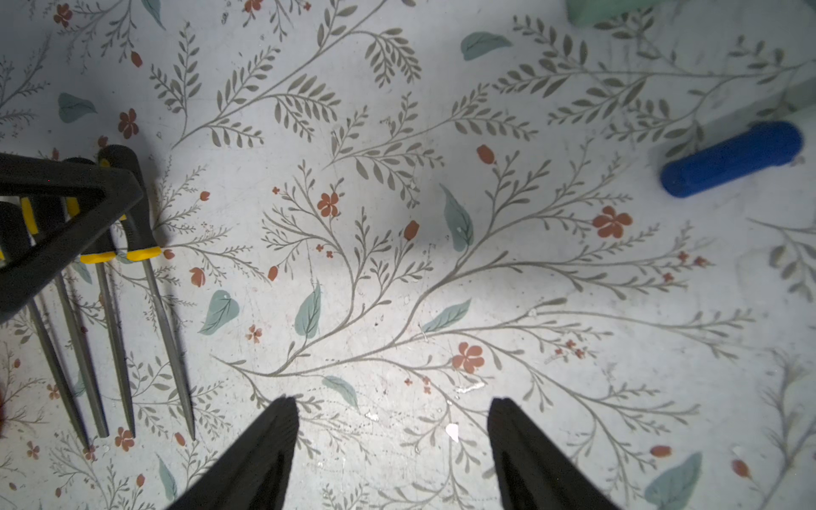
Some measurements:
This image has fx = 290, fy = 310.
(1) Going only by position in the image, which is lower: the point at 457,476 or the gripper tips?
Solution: the point at 457,476
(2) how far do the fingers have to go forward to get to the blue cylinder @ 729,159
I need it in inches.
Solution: 2.1
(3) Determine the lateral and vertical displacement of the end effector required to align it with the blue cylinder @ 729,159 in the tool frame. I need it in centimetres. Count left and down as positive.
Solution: (-13.1, -6.7)
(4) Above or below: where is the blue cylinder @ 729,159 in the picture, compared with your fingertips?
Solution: above
